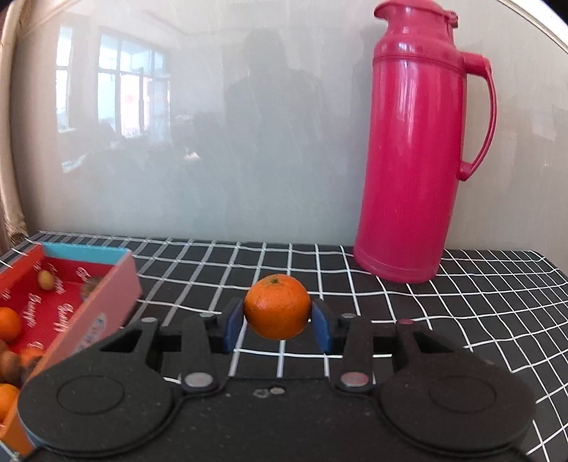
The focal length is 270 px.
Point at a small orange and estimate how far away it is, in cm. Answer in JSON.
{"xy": [277, 304], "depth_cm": 11.5}
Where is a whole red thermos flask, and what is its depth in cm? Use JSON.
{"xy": [417, 167], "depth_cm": 26.4}
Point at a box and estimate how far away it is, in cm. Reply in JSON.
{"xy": [60, 323], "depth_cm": 20.7}
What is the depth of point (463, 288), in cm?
29.2
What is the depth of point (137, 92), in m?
0.348
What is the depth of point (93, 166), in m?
0.405
